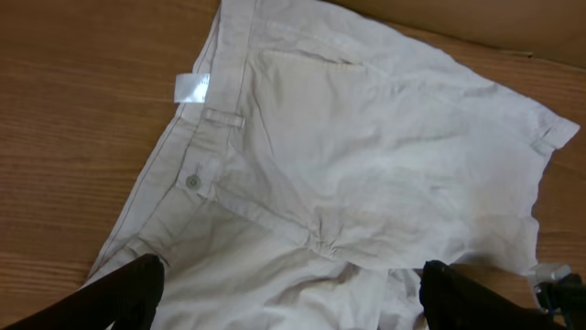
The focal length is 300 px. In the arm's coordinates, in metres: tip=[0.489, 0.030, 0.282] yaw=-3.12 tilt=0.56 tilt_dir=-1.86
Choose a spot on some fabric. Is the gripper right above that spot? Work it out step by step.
Fabric: pixel (364, 155)
Going straight down, the gripper lands at: (250, 208)
Error right in the picture ≈ 0.153 m
Error up in the picture ≈ 0.072 m
Picture right, in the arm's axes = (cos(yaw), sin(yaw)) = (cos(-3.12), sin(-3.12)) = (-1.000, -0.022)
Picture up, in the arm's axes = (-sin(yaw), cos(yaw)) = (0.022, -1.000)
Move = error right × picture right + error up × picture up = 0.153 × (-1.000, -0.022) + 0.072 × (0.022, -1.000) = (-0.151, -0.075) m
New position = tip + move = (0.489, 0.030) + (-0.151, -0.075) = (0.338, -0.045) m
Distance to move = √((-0.151)² + (-0.075)²) = 0.169 m
Lined up (within 0.02 m)? 0.169 ≥ 0.02, so no
